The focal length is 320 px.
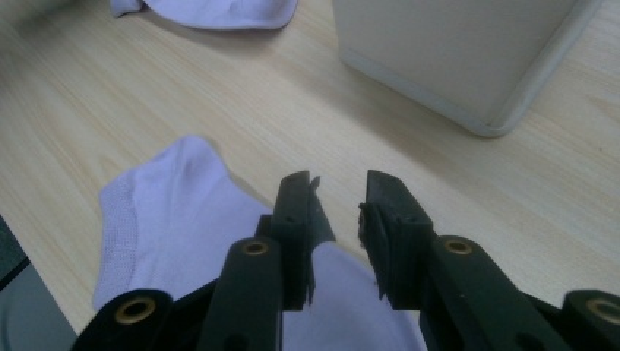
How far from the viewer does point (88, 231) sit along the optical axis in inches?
7.12

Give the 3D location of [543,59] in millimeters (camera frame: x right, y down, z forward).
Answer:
(83, -41, 112)

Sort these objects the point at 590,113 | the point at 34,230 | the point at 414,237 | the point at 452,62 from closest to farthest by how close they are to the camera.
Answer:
the point at 414,237 → the point at 452,62 → the point at 590,113 → the point at 34,230

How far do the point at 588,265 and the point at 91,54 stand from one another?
323mm

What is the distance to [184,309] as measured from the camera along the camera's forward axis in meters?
0.06

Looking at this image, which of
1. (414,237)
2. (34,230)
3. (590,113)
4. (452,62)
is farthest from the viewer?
(34,230)

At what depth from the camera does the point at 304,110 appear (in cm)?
18.5

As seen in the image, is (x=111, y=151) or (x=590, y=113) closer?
(x=590, y=113)

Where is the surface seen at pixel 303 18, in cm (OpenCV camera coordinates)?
(-0.4, -10.4, 21.0)

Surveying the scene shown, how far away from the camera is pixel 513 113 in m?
0.15

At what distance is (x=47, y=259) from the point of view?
179 millimetres

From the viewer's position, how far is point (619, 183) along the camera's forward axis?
0.473 ft

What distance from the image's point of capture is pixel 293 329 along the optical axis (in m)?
0.14

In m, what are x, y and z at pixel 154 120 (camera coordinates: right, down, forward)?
(-0.099, -0.035, 0.201)

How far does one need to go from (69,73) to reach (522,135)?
0.970 feet

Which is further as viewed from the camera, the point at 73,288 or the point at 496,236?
the point at 73,288

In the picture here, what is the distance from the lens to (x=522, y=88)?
0.419 ft

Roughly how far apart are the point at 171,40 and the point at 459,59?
190 millimetres

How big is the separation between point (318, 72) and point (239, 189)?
0.09 metres

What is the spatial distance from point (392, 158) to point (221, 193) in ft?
0.31

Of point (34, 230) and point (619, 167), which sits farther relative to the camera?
point (34, 230)

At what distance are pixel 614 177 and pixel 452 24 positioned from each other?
0.349ft

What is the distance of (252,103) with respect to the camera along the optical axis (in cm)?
19.3
